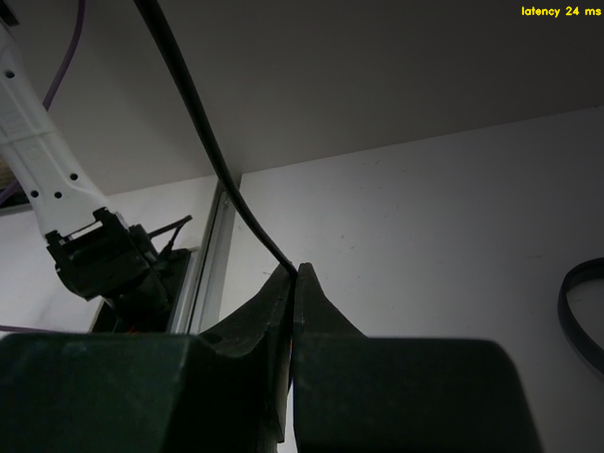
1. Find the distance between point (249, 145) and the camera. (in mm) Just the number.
645
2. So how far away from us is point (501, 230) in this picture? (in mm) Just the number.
455
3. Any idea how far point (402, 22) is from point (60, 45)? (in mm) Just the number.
487
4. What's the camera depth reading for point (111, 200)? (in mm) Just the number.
682
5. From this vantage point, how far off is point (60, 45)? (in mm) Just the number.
517
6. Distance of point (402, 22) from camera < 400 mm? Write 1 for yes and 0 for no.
0
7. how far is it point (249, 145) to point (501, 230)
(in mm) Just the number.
417
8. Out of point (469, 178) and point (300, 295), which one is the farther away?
point (469, 178)
